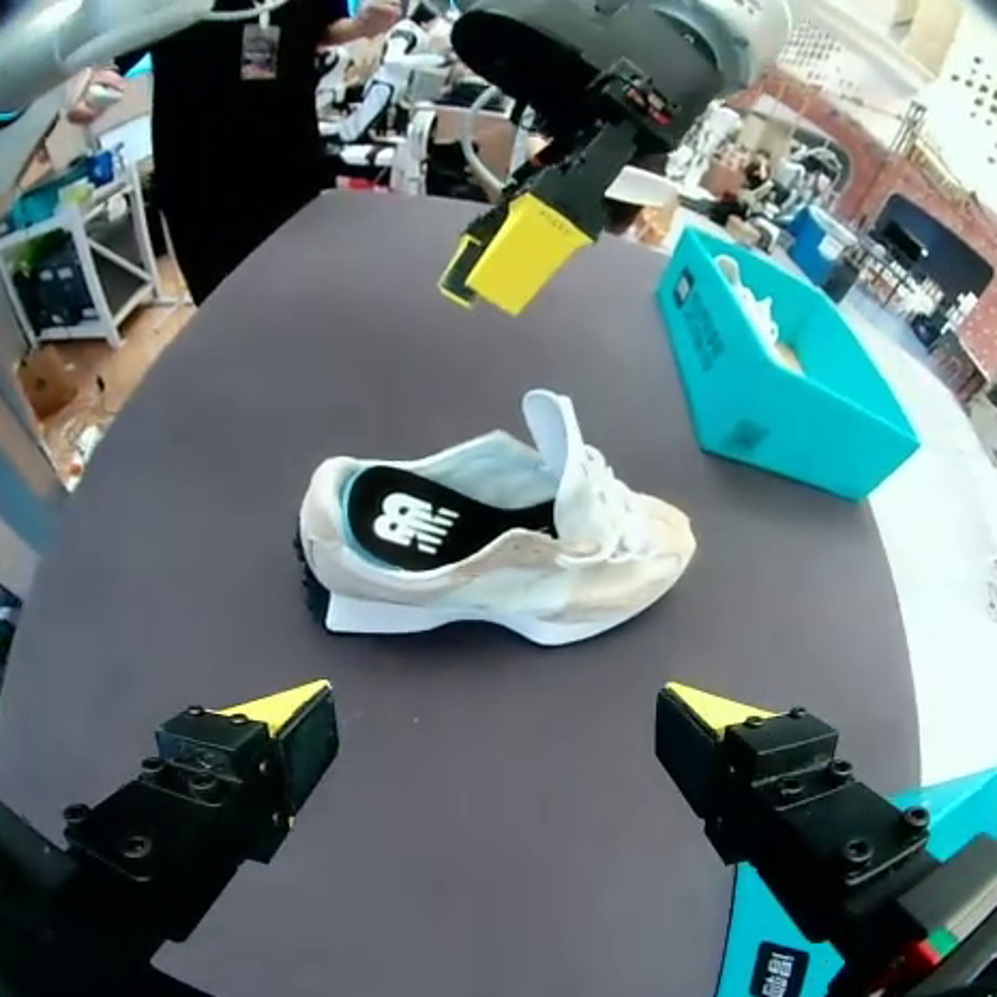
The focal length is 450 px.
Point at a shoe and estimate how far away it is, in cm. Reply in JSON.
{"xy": [564, 519], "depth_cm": 23.7}
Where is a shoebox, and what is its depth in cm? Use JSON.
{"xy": [817, 419], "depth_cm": 39.2}
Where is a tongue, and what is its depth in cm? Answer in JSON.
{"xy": [549, 417], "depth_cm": 23.3}
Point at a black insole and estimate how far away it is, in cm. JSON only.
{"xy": [408, 519], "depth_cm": 27.0}
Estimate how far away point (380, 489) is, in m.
0.260
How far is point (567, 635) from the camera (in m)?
0.313
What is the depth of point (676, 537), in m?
0.320
